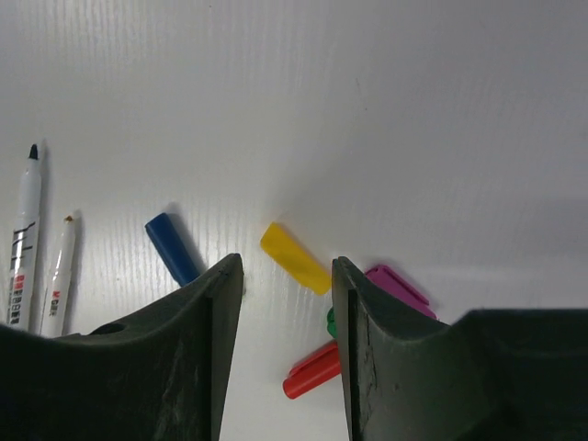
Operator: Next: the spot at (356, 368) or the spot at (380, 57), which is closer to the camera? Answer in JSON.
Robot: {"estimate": "spot at (356, 368)"}
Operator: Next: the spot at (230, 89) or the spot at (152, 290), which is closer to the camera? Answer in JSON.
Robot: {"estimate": "spot at (230, 89)"}
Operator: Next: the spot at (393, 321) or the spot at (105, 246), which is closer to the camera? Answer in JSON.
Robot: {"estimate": "spot at (393, 321)"}
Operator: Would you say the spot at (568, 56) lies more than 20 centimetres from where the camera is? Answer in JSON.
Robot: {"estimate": false}
